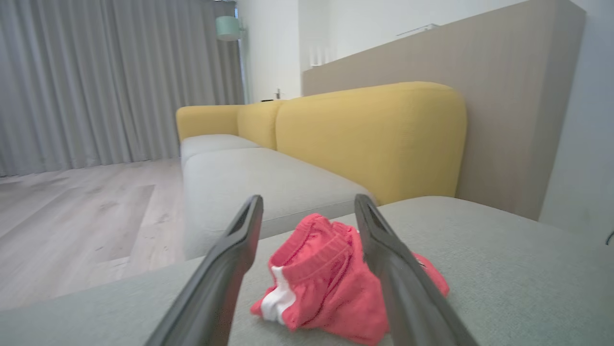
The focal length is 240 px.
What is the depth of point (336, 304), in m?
0.208
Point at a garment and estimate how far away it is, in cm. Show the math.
Position in the image: (324, 296)
Edge pixels: (316, 327), (354, 228)
Apparent size = sqrt((354 - 316)^2 + (327 - 228)^2) = 106 px
Actual size: about 10.3 cm
Depth = focal length * actual size / apparent size = 240 * 10.3 / 106 = 23.3 cm
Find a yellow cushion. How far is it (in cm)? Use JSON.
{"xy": [380, 133], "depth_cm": 76.6}
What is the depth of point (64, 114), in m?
2.532
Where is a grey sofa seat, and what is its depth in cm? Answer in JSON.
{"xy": [529, 275], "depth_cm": 30.2}
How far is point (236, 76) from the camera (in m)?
3.306
